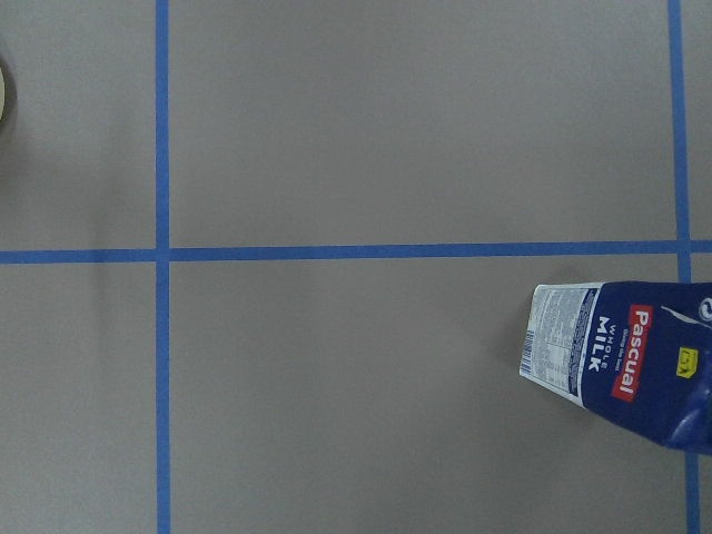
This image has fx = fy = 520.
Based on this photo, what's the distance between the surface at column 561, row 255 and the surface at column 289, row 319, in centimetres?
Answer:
Roughly 21.5 centimetres in a straight line.
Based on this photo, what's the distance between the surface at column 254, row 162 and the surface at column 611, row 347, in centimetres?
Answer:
Roughly 27.9 centimetres in a straight line.
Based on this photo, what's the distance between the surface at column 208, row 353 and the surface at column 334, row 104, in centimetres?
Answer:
Roughly 21.6 centimetres in a straight line.
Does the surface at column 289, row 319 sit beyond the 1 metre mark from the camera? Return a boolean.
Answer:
false
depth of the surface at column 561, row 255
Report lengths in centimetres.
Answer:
Close to 40.0 centimetres.
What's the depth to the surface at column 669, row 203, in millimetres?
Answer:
The depth is 401 millimetres.
